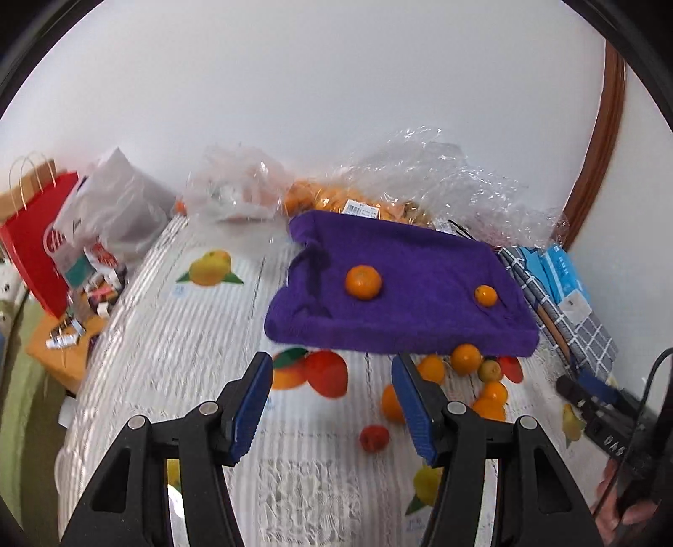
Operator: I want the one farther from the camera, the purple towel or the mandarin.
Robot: The purple towel
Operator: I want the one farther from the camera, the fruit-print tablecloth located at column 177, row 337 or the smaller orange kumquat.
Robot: The smaller orange kumquat
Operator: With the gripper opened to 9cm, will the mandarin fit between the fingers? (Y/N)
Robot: Y
